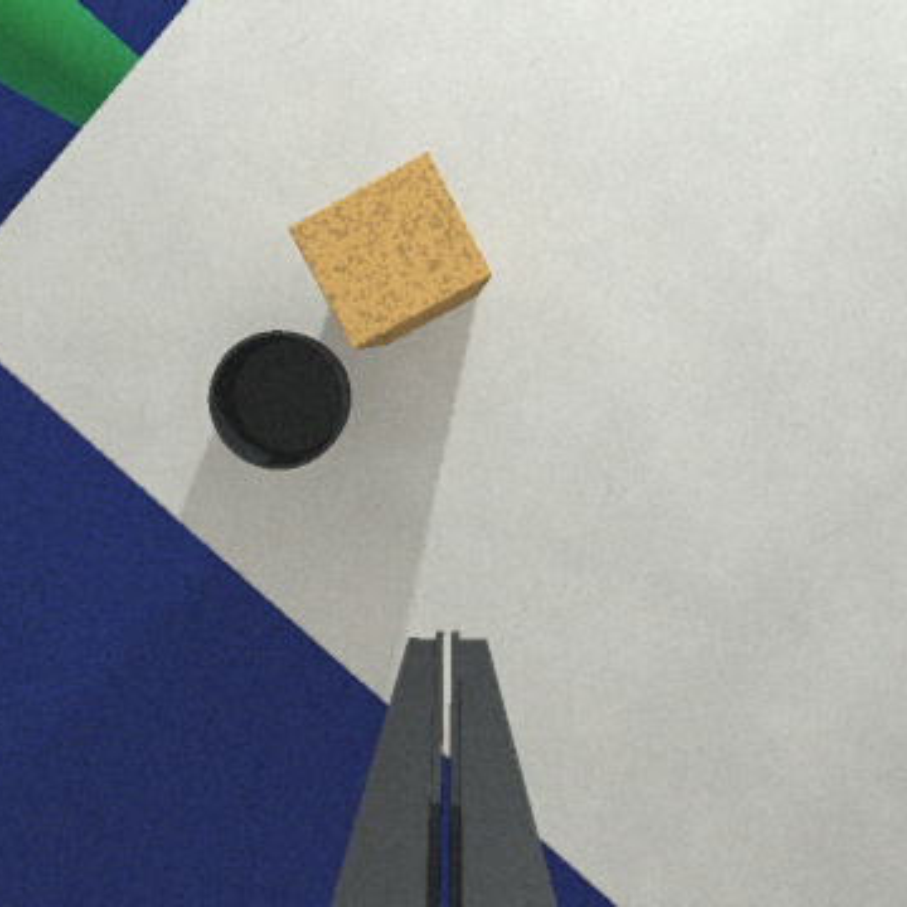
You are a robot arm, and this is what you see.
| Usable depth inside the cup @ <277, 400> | 4.3 cm |
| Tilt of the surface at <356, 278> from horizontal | 0 degrees |
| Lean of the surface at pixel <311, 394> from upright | 90 degrees |
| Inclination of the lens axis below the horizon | 84 degrees |
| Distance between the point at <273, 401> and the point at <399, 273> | 20.6 cm |
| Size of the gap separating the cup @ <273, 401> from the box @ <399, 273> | 2.1 cm |
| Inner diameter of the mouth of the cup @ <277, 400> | 6.1 cm |
